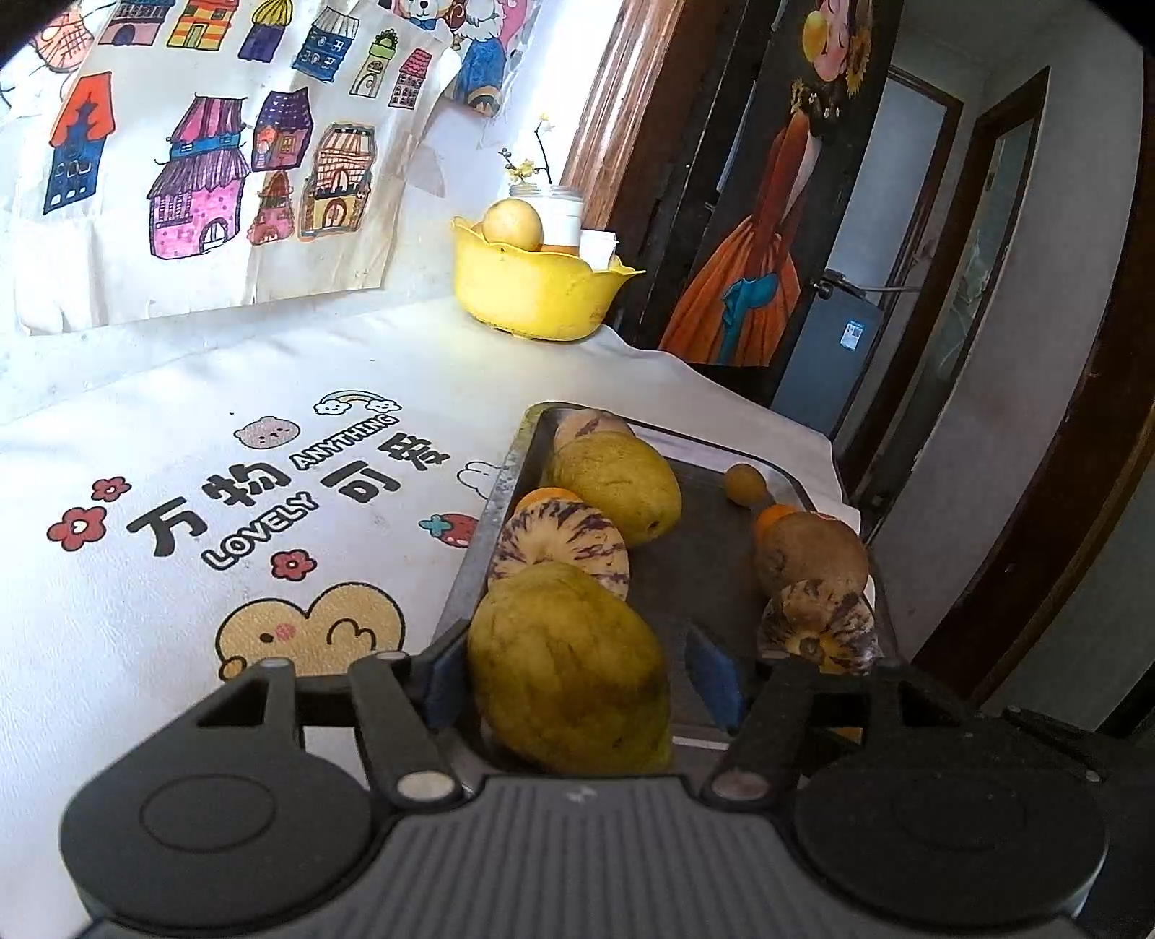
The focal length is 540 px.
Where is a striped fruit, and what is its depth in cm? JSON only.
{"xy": [551, 529], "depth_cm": 17.5}
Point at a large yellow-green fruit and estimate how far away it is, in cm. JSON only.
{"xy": [571, 686], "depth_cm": 11.2}
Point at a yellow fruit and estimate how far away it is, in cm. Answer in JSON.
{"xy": [511, 219], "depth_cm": 43.5}
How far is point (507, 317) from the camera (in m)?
0.509
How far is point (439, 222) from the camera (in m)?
0.516
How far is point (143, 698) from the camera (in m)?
0.114
